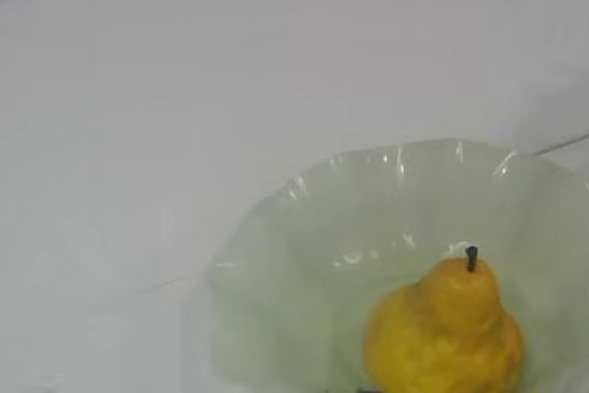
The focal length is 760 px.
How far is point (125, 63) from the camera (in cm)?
77.8
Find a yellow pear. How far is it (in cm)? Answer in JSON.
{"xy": [441, 342], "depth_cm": 35.2}
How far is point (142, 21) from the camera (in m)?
0.835
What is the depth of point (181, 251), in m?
0.545
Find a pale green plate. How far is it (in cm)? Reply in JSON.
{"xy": [359, 225], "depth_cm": 48.1}
